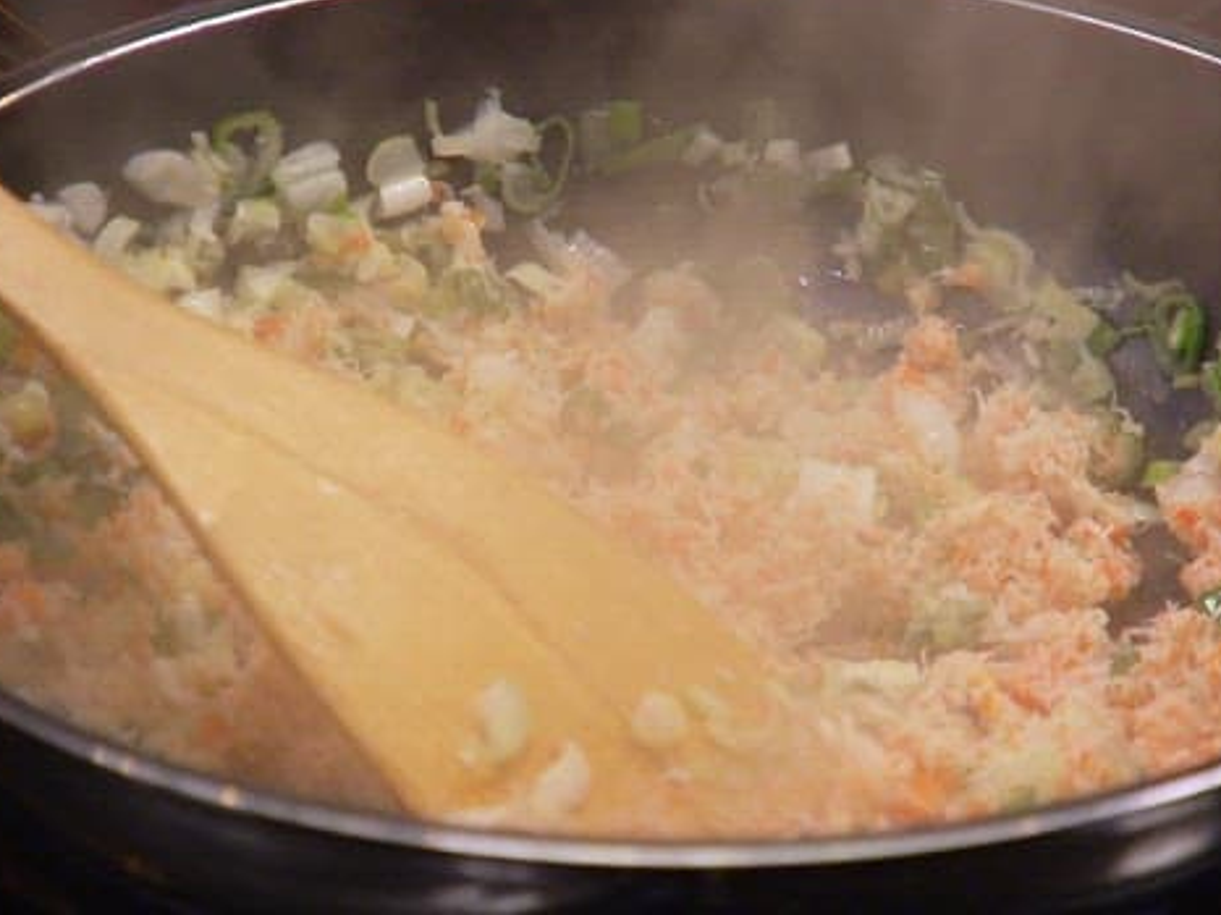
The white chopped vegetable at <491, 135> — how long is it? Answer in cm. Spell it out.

two centimetres

